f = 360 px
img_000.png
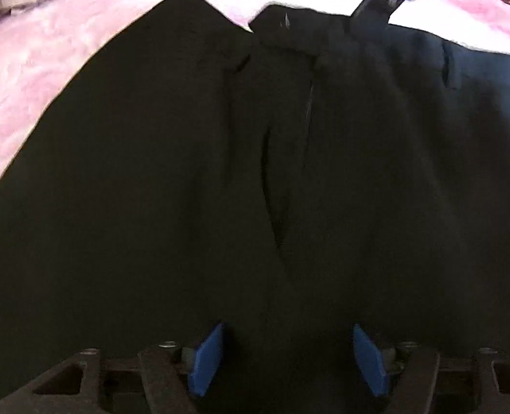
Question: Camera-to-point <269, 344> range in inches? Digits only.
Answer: 5.5

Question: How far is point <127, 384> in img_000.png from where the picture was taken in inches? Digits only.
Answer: 3.6

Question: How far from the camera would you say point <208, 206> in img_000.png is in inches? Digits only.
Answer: 6.8

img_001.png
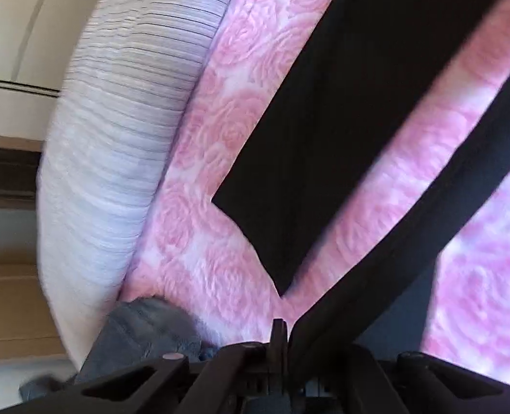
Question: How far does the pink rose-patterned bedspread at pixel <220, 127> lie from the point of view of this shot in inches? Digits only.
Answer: 21.7

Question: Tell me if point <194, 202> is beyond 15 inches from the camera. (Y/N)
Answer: Y

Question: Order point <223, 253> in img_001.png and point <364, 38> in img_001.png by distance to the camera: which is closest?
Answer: point <364, 38> in img_001.png

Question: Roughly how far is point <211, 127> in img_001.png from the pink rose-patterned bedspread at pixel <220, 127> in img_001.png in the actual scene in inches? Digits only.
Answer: 0.9

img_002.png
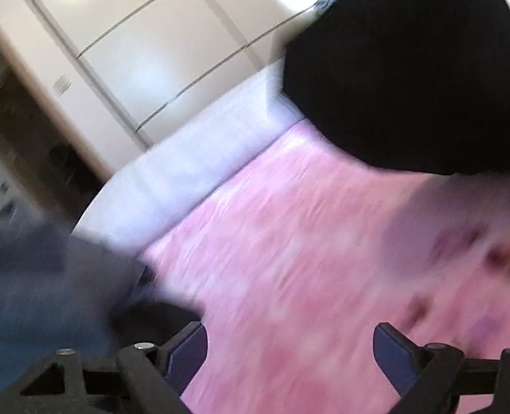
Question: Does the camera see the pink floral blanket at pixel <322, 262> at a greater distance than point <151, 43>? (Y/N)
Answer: N

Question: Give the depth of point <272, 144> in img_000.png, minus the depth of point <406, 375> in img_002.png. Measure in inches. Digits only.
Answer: 3.5

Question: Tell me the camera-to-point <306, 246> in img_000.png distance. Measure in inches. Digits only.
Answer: 6.2

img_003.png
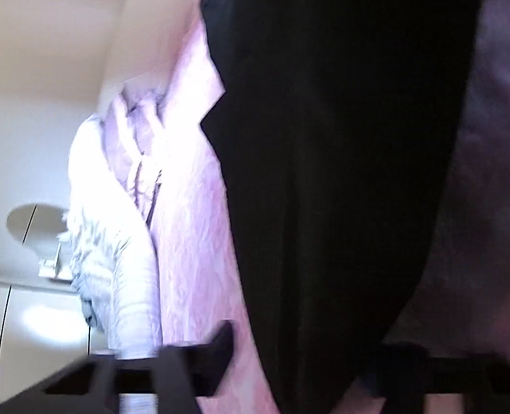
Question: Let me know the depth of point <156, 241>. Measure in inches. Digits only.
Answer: 38.2

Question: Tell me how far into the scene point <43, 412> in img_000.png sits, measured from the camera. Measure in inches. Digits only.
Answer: 2.3

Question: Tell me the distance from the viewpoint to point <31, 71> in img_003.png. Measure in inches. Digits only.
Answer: 48.9

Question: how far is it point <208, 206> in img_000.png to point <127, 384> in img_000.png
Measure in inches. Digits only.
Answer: 3.8

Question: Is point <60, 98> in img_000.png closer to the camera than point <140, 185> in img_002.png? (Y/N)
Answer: Y

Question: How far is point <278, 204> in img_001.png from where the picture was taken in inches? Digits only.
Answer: 17.4

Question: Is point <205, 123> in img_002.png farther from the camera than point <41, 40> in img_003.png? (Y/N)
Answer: N

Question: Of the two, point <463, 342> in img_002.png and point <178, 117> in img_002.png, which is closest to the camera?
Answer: point <463, 342> in img_002.png

